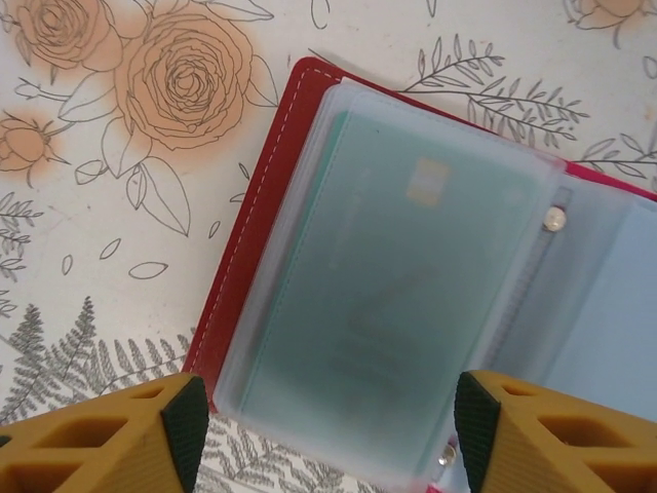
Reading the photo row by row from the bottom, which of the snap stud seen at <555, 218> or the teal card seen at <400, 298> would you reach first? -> the teal card
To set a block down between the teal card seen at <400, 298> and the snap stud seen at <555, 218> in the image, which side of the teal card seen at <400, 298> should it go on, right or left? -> right
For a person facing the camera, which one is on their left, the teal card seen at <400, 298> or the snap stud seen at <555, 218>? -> the snap stud
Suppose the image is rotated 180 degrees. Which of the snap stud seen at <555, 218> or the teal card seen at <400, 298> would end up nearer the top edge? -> the teal card
